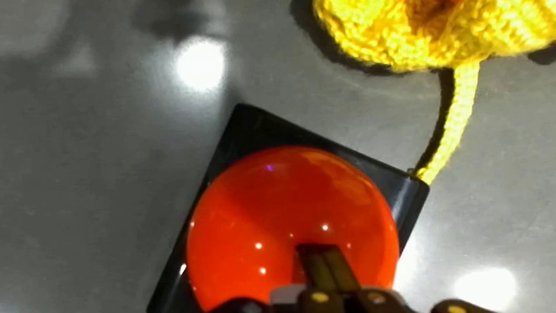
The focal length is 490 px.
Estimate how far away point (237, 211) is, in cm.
18.8
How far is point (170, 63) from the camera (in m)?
0.29
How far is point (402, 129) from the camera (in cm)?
29.2
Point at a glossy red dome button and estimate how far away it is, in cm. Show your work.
Pixel: (291, 198)
Edges: (188, 236), (389, 210)
Span in pixels = √((389 - 188)² + (236 - 210)²) = 203 px
Real span ≈ 8.2 cm
Distance = focal length · real span / span in pixels = 490 · 8.2 / 203 = 19.8 cm
